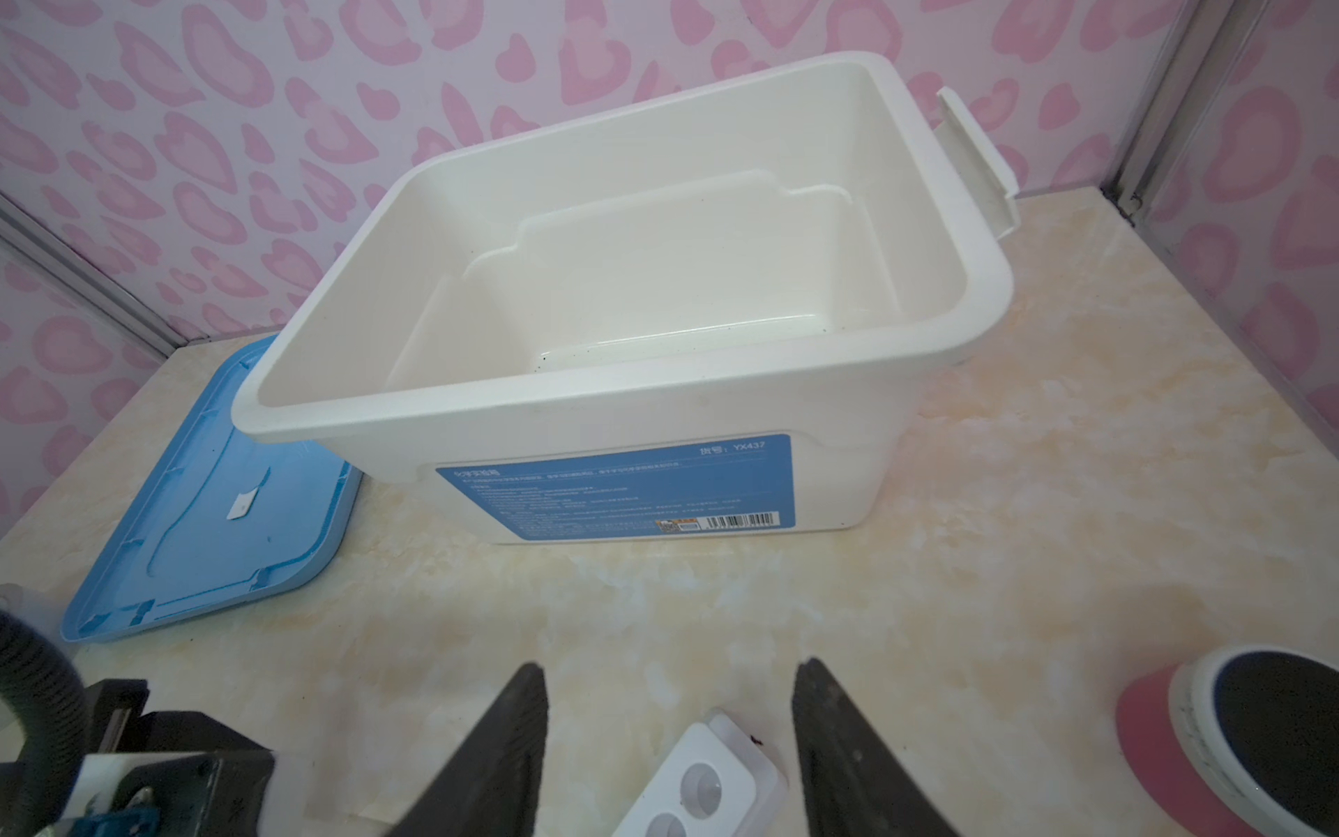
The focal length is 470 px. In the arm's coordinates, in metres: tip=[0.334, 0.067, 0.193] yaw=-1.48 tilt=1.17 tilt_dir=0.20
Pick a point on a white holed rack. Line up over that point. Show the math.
White holed rack: at (699, 790)
Spot straight below the gripper: (743, 762)
Error right in the picture ≈ -0.020 m
Error up in the picture ≈ -0.008 m
Picture right, in the arm's axes = (cos(yaw), sin(yaw)) = (cos(-1.48), sin(-1.48)) = (0.091, -0.996)
Picture up, in the arm's axes = (-sin(yaw), cos(yaw)) = (0.996, 0.091)
Move = error right * picture right + error up * picture up = -0.020 * (0.091, -0.996) + (-0.008) * (0.996, 0.091) = (-0.010, 0.019) m
New position = tip + move = (0.334, 0.067) + (-0.010, 0.019) = (0.324, 0.086) m
Length of the move = sqrt((-0.010)^2 + 0.019^2) = 0.021 m
Lined up to begin with (within 0.02 m)? 0.021 >= 0.02, so no
